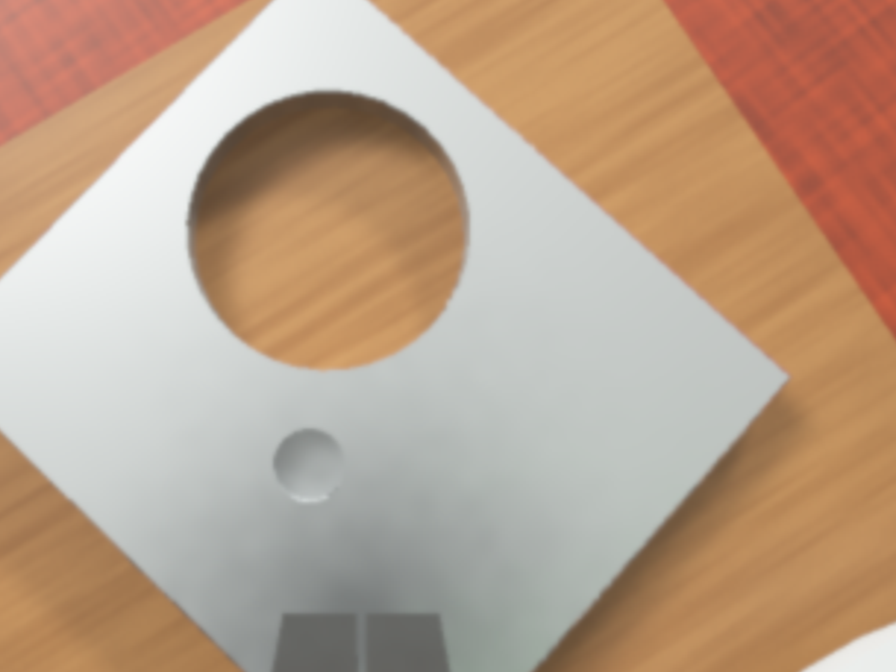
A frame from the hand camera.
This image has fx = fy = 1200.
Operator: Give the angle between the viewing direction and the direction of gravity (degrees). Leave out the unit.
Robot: 6
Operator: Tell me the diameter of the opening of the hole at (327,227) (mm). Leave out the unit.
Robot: 43
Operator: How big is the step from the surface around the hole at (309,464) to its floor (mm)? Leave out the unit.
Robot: 4
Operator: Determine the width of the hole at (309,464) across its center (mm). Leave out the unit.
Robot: 11
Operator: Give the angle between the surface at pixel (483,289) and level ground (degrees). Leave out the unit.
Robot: 0
